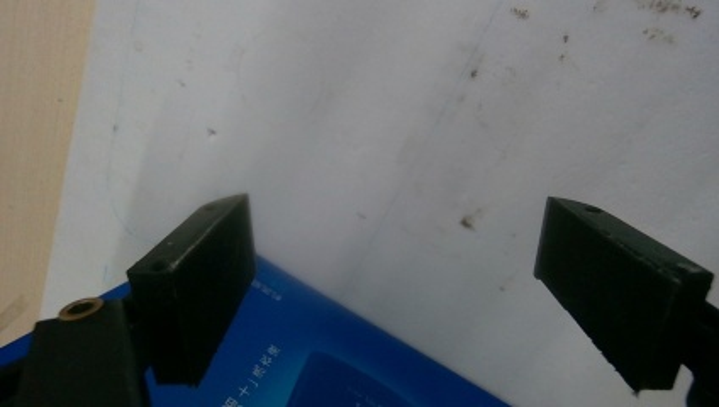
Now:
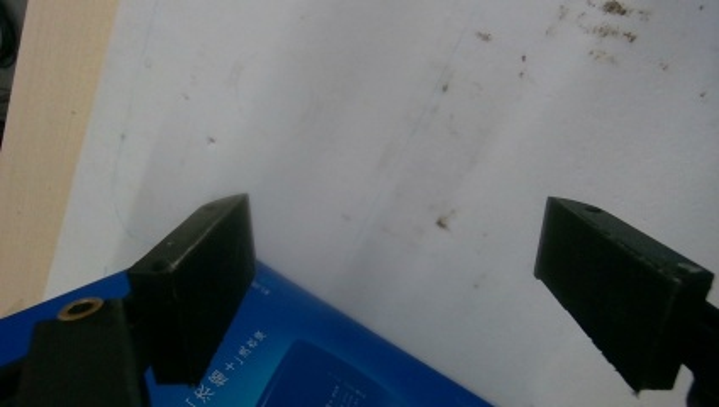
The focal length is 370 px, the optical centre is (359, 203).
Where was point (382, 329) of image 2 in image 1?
[400, 332]
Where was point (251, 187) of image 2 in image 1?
[254, 183]
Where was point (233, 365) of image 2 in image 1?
[247, 389]
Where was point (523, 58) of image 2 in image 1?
[564, 38]
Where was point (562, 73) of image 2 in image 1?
[609, 56]
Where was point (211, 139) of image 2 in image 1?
[211, 131]
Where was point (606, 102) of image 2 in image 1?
[658, 89]
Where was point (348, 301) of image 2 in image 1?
[364, 302]
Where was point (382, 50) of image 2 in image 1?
[402, 29]
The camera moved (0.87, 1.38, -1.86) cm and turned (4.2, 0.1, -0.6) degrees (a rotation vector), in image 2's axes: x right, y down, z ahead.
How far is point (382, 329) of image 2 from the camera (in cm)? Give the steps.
Match in image 1: (400, 332)
Lens distortion: small
Without the rotation = (400, 332) rotated by (-4.2, -0.1, 0.6) degrees = (399, 364)
Disparity in y = 364 - 329 = 35 px
Pixels from centre = 364 - 203 = 161 px
Depth = (focal length * move down - pixels from centre * move ahead) / disparity = (370 * 1.38 - 161 * (-1.86)) / 35 = (510.6 - (-299.46)) / 35 = 810.06 / 35 = 23.1 cm
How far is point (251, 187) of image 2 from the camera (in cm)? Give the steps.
Match in image 1: (254, 183)
Lens distortion: small
Without the rotation = (254, 183) rotated by (-4.2, -0.1, 0.6) degrees = (254, 209)
Disparity in y = 209 - 187 = 22 px
Pixels from centre = 209 - 203 = 6 px
Depth = (focal length * move down - pixels from centre * move ahead) / disparity = (370 * 1.38 - 6 * (-1.86)) / 22 = (510.6 - (-11.16)) / 22 = 521.76 / 22 = 23.7 cm
